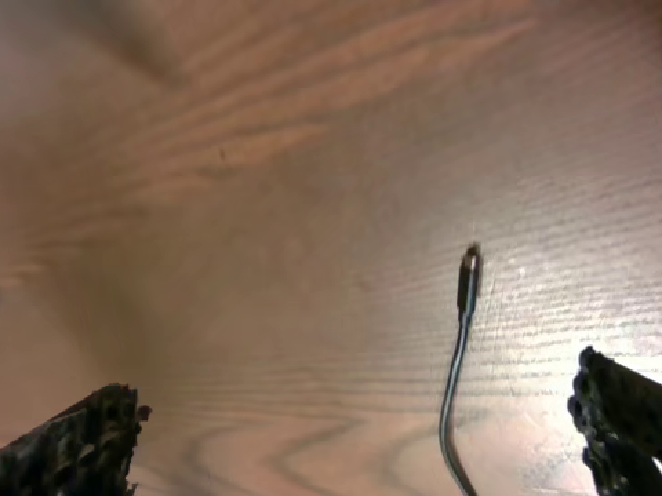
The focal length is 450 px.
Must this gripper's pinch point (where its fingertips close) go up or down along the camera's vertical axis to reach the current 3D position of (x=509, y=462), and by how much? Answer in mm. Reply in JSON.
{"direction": "down", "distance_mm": 86}

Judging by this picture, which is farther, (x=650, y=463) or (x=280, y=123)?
(x=280, y=123)

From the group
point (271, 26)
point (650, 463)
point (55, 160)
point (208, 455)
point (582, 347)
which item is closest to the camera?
point (650, 463)

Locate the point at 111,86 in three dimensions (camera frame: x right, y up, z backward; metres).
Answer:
(-0.150, 0.111, -0.305)

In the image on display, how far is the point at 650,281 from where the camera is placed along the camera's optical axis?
0.186 m

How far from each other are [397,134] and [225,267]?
0.155 meters

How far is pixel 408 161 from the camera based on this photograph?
0.724ft

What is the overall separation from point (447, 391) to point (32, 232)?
0.396m

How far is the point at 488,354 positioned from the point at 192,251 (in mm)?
208

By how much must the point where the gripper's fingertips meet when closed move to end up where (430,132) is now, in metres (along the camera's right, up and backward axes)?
(0.046, 0.089, -0.116)

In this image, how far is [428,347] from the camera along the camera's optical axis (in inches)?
9.84

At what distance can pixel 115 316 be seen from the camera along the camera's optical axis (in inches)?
15.64

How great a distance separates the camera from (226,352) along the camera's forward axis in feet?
1.109

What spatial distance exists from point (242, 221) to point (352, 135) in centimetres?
9.7

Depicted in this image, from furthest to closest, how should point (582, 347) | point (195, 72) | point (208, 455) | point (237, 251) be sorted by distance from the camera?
point (208, 455)
point (237, 251)
point (195, 72)
point (582, 347)

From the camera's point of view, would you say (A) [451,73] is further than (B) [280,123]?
No

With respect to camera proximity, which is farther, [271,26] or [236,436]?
[236,436]

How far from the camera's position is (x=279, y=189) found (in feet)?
0.867

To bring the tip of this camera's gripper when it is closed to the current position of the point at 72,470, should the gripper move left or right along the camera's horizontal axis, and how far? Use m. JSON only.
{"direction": "left", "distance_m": 0.046}

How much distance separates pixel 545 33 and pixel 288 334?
0.725 ft

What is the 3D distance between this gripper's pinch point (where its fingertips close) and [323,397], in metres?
0.219

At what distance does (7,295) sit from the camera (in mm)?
490

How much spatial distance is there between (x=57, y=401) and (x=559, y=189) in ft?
1.851

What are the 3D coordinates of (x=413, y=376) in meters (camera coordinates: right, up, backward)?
(0.048, -0.075, -0.262)

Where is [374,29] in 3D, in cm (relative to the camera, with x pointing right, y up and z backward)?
(2.0, 10.2, -20.8)

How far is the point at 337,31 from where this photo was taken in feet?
0.711

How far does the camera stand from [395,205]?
9.14 inches
